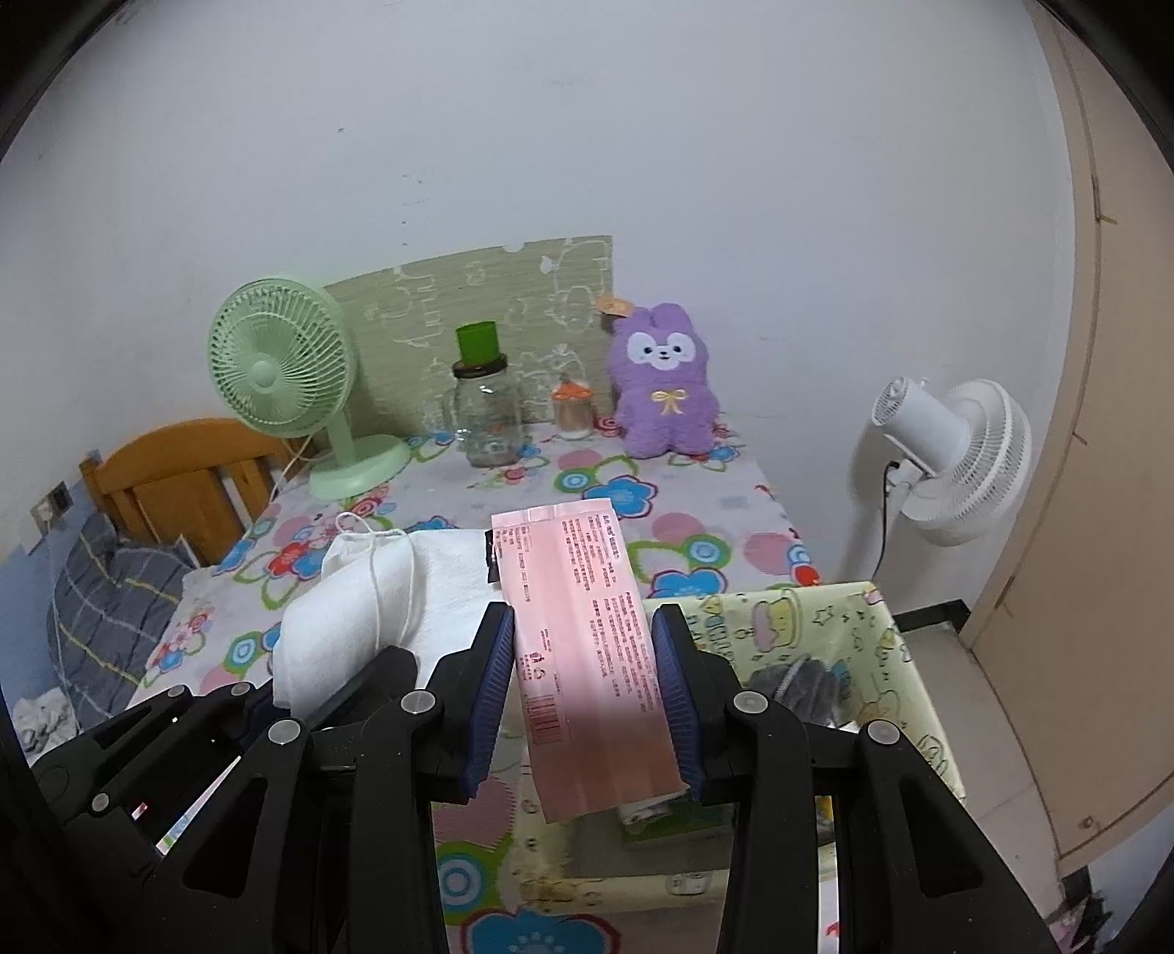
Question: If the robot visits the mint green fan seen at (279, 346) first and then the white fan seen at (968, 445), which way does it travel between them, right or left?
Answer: Right

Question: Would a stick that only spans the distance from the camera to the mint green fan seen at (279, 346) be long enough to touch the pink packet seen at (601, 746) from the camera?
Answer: Yes

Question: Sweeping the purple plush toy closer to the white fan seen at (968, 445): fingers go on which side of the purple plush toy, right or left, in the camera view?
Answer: Left

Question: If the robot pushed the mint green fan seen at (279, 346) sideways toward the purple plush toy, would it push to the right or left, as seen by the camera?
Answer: Right

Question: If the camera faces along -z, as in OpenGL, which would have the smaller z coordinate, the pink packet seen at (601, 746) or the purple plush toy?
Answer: The purple plush toy

